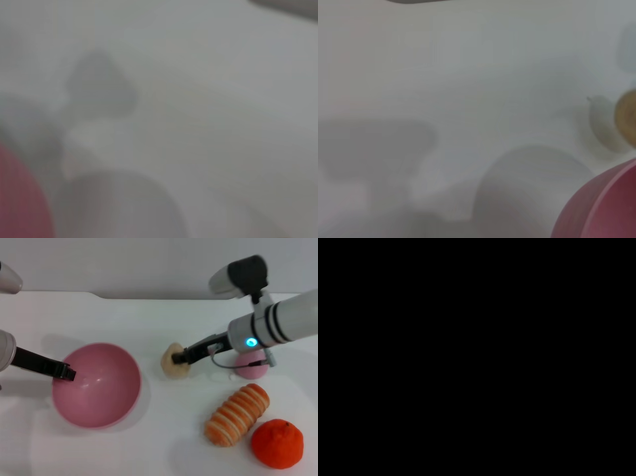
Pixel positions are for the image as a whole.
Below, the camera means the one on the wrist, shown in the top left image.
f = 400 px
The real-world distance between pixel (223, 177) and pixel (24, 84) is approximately 262 mm.
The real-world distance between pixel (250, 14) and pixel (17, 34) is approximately 297 mm.
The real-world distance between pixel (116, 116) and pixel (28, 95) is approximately 120 mm.
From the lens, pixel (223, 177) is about 312 mm away.
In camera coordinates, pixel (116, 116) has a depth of 384 mm.
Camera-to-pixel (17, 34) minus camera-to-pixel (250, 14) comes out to 115 mm.
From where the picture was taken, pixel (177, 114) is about 361 mm away.
